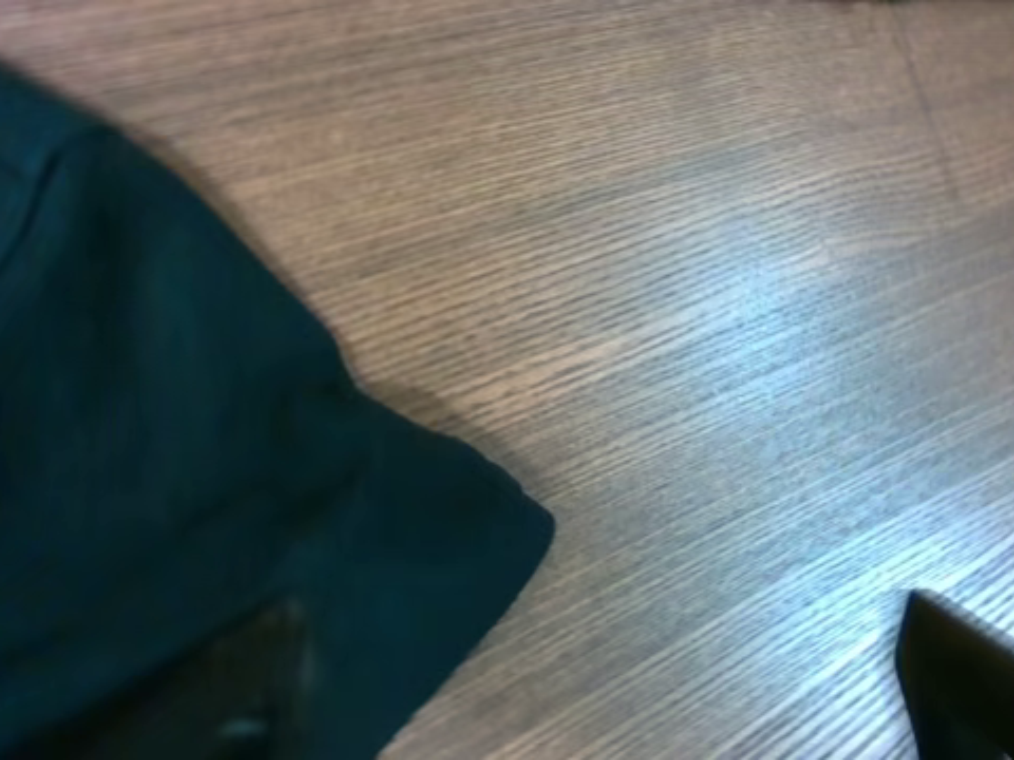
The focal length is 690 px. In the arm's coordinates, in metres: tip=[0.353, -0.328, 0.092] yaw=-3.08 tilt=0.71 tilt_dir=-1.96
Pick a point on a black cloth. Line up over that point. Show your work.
Black cloth: at (180, 482)
Where the gripper would land: (479, 563)
Offset right in the picture ≈ -0.073 m
Offset up in the picture ≈ 0.020 m
Picture right, in the arm's axes = (cos(yaw), sin(yaw)) = (cos(-3.08), sin(-3.08)) = (-0.998, -0.062)
Picture up, in the arm's axes = (-sin(yaw), cos(yaw)) = (0.062, -0.998)
Move = offset right · picture right + offset up · picture up = -0.073 · (-0.998, -0.062) + 0.020 · (0.062, -0.998) = (0.074, -0.015) m
New position = tip + move = (0.353, -0.328) + (0.074, -0.015) = (0.427, -0.343) m
Length of the move = √(0.074² + (-0.015)²) = 0.076 m
Lined up before moving (within 0.02 m)? 0.076 ≥ 0.02, so no
